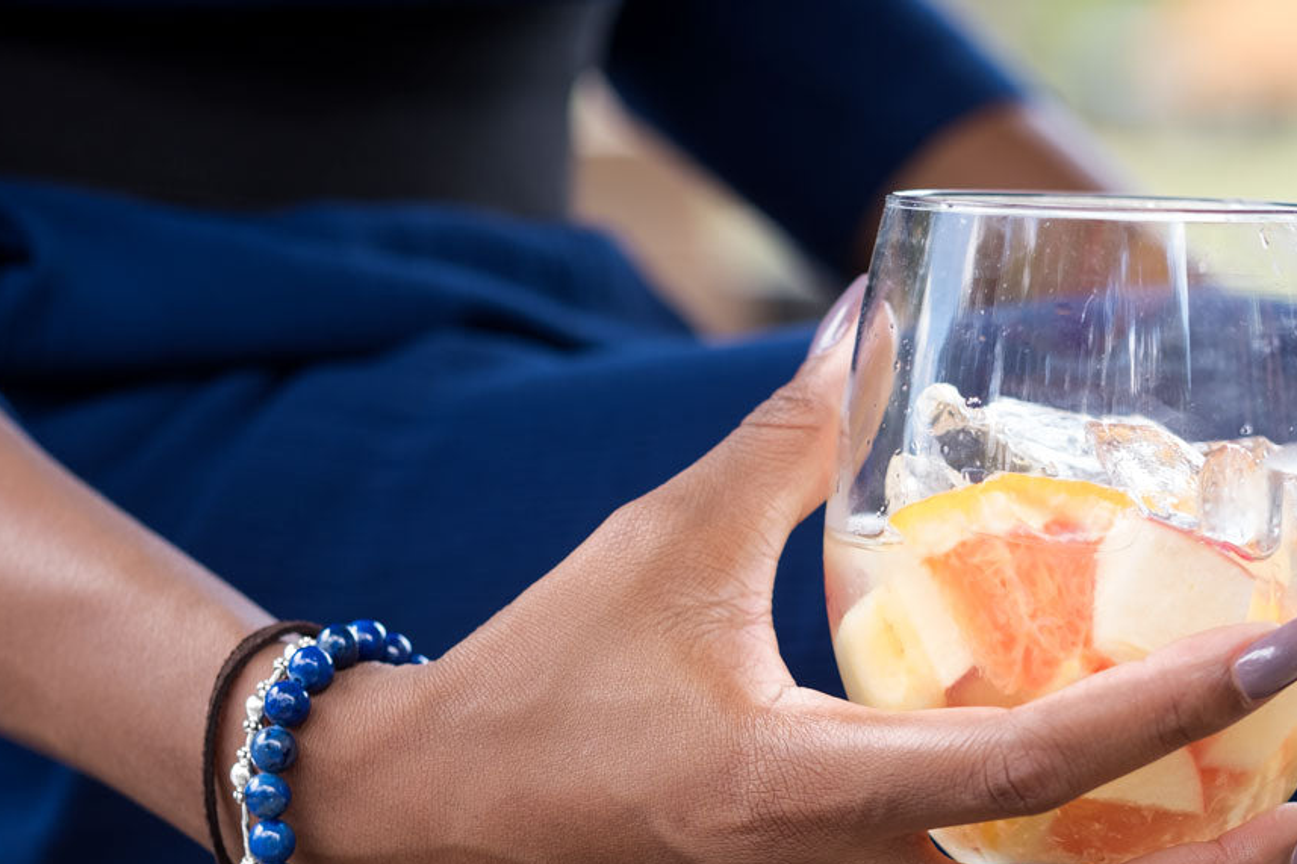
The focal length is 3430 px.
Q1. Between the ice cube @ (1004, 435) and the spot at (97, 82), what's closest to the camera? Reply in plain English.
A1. The ice cube @ (1004, 435) is in front.

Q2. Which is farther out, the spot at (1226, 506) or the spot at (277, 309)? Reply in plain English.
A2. The spot at (277, 309) is more distant.

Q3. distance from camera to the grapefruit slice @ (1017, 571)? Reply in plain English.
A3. Around 51.2 cm.

